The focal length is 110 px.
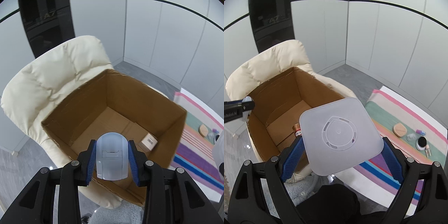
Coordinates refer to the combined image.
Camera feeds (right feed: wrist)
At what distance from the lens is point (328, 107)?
5.09 inches

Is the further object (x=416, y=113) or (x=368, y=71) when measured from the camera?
(x=368, y=71)

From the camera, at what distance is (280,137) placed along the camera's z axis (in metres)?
0.438

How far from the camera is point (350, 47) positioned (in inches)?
50.55

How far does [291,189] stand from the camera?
262mm

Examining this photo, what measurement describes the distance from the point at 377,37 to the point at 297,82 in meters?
1.047

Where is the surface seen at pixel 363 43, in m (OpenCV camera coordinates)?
(0.334, -0.864, 1.106)

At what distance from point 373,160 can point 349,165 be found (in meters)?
0.311

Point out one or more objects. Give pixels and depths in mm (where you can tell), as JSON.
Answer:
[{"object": "black-topped jar", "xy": [421, 142], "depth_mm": 344}, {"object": "striped cloth", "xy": [393, 120], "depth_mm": 445}, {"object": "clear jar", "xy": [411, 137]}, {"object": "translucent white square container", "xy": [339, 136], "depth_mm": 111}, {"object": "box", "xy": [277, 96], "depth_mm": 443}, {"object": "beige puff", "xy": [400, 129], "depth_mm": 399}]

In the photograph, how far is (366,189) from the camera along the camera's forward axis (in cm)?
28.9

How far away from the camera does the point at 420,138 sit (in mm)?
355

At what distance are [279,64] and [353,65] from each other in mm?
1222

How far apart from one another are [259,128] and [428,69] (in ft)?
4.473

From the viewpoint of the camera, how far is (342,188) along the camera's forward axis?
0.274 metres

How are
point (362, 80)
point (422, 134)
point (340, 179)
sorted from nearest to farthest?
point (340, 179), point (422, 134), point (362, 80)

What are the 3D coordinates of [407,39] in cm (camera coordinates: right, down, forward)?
(69.6, -70.6, 67.8)

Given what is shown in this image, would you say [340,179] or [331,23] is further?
[331,23]

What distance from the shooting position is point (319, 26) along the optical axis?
0.853m
